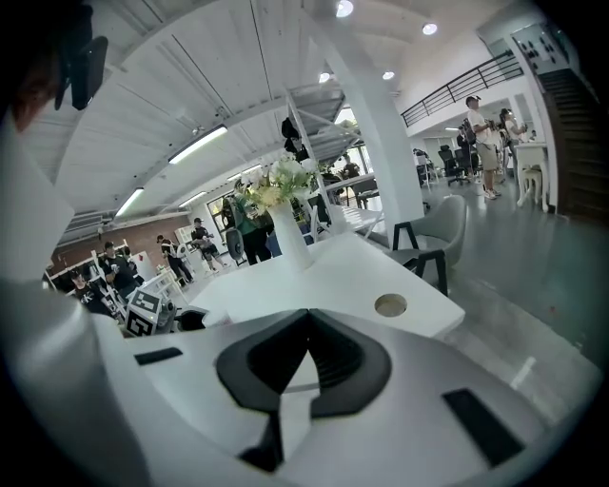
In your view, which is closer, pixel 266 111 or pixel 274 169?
pixel 274 169

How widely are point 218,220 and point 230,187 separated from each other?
1105mm

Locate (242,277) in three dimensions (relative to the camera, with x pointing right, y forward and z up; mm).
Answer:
(-313, 620, -172)

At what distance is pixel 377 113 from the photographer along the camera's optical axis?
0.728 meters

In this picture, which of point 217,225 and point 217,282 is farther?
point 217,225

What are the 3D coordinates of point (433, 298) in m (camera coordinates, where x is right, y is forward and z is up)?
(0.221, 0.199, -0.104)

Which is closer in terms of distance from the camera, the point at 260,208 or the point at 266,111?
the point at 260,208

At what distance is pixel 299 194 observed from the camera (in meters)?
0.429

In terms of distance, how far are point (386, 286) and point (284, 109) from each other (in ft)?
11.271

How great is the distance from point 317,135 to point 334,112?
0.725m

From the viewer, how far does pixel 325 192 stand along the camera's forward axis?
1076mm

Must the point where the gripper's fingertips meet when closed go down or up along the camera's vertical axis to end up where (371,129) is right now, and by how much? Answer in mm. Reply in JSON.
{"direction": "up", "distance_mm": 816}

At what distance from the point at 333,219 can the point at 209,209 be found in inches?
180.28

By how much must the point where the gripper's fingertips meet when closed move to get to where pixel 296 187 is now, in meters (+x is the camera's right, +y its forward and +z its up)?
(-0.032, 0.306, 0.210)

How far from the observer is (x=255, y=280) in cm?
54.9

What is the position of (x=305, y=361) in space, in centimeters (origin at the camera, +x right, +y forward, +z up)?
(-0.6, 18.6, -19.2)

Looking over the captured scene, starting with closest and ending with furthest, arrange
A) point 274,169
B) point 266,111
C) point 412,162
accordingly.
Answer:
point 274,169
point 412,162
point 266,111

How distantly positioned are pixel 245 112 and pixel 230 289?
2.890 metres

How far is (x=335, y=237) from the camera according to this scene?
70.2 centimetres

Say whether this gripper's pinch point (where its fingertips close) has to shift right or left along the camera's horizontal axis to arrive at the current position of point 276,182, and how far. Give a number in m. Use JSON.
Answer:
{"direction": "left", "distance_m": 0.090}

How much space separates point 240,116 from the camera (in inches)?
74.52

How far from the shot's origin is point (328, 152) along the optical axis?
5.156 ft

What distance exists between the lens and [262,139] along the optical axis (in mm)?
3157

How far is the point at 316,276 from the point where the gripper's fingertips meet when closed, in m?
0.321

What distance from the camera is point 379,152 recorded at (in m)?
0.850

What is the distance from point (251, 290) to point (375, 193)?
2.555 m

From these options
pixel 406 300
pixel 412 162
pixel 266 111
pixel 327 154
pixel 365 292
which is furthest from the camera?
pixel 266 111
